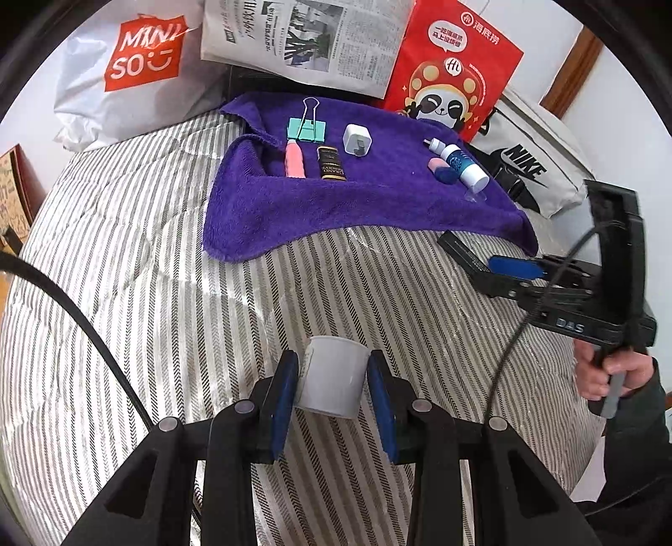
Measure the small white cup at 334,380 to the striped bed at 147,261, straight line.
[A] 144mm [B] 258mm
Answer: A
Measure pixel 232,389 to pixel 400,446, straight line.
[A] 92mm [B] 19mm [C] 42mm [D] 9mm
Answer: A
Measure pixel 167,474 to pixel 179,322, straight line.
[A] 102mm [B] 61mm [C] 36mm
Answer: A
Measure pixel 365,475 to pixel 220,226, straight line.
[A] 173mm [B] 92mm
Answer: A
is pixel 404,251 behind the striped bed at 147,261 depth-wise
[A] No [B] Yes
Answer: B
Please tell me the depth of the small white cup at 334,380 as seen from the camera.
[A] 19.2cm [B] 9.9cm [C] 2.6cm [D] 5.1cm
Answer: B
